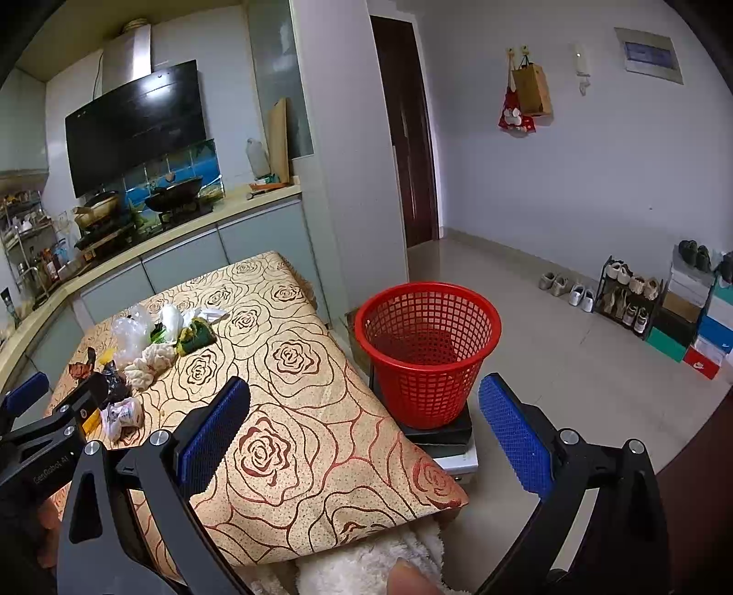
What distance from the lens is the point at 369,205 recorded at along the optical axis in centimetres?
102.6

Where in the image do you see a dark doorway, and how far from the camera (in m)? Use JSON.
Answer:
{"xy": [403, 137], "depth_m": 1.912}

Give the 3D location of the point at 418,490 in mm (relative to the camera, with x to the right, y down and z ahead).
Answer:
(46, 163, 198)

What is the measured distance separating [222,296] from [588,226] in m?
1.852

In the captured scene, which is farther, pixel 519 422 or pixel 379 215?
pixel 379 215

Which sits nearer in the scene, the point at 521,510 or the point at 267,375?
the point at 267,375

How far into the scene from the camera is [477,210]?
79.77 inches

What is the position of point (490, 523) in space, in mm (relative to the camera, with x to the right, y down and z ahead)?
(361, 638, 555)

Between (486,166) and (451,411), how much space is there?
6.340 ft

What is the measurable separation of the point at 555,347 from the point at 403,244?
873 millimetres

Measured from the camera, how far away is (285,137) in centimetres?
100.3

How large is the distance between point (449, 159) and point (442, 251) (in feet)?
2.536

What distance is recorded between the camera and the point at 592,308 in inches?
48.05

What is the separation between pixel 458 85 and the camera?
61.11 inches

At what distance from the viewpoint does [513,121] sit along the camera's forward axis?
1.292 metres

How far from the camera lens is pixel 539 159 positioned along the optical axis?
4.470 feet

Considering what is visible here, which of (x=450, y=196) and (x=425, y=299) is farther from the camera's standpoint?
(x=450, y=196)

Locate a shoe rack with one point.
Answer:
(631,298)

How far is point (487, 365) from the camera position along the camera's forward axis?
44.08 inches

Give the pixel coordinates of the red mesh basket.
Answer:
(425,347)
